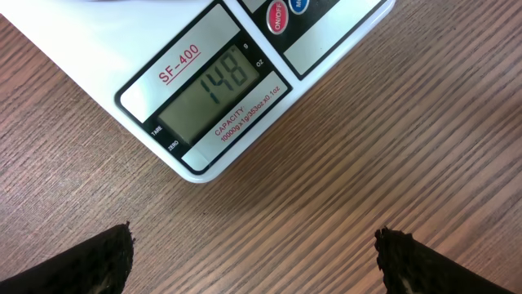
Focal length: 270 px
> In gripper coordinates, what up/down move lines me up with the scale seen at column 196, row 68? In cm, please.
up: 5.1 centimeters
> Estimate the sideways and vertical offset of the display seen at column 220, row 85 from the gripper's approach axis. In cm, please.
left: 2.0 centimeters, then up: 4.2 centimeters
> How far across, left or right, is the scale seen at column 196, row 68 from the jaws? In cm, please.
left: 3.0 centimeters
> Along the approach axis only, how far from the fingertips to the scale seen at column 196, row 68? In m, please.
about 0.058 meters
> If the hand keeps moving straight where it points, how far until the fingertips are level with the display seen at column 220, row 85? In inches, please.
about 2.3 inches
